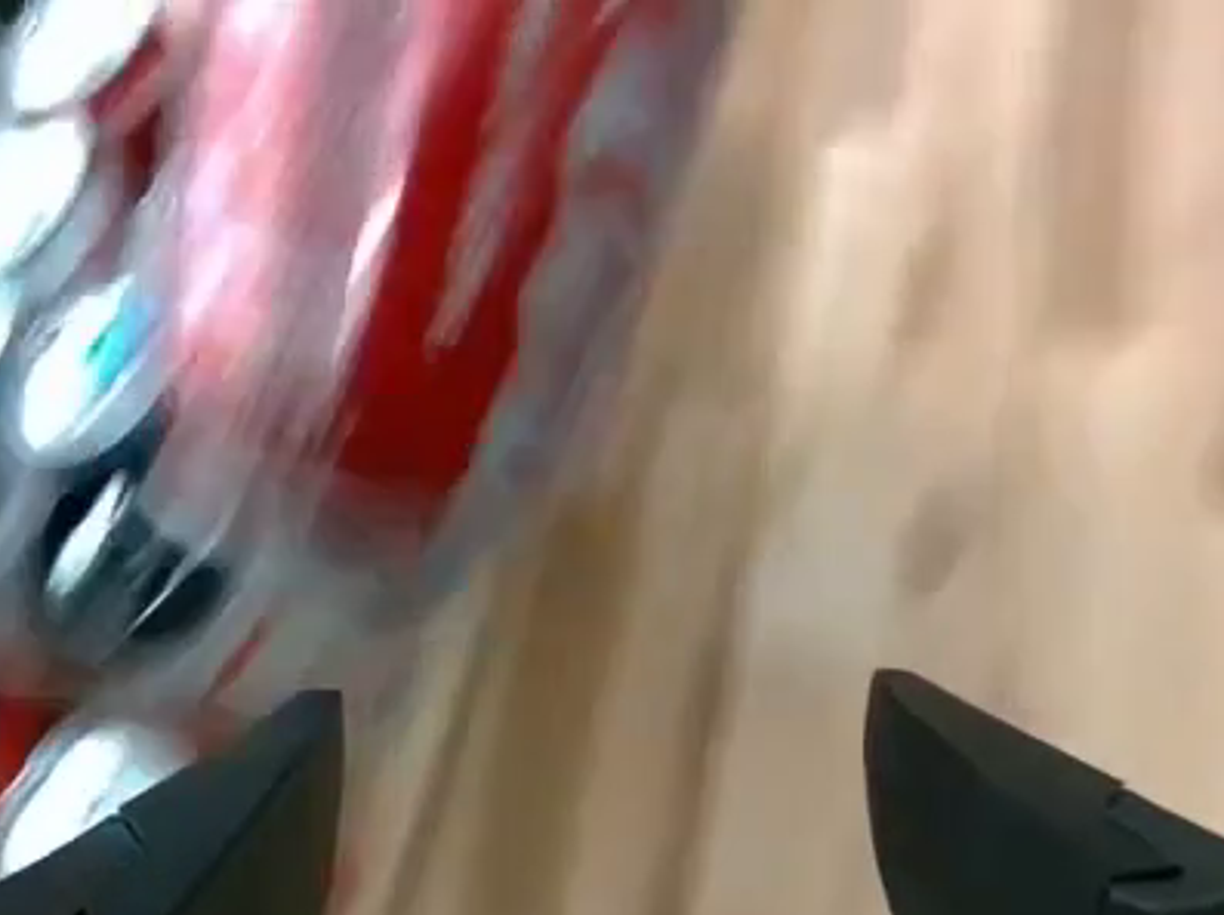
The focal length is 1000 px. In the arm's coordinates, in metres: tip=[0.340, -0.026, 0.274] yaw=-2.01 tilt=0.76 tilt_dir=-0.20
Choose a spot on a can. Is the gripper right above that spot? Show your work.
Can: pixel (103, 759)
Where the gripper would land: (673, 895)
Error right in the picture ≈ -0.131 m
Error up in the picture ≈ 0.023 m
Picture right, in the arm's axes = (cos(yaw), sin(yaw)) = (cos(-2.01), sin(-2.01)) = (-0.425, -0.905)
Picture up, in the arm's axes = (-sin(yaw), cos(yaw)) = (0.905, -0.425)
Move = error right × picture right + error up × picture up = -0.131 × (-0.425, -0.905) + 0.023 × (0.905, -0.425) = (0.076, 0.109) m
Target = tip + move = (0.340, -0.026) + (0.076, 0.109) = (0.416, 0.083) m
Distance to move = √(0.076² + 0.109²) = 0.133 m
Lined up (within 0.02 m)? 0.133 ≥ 0.02, so no
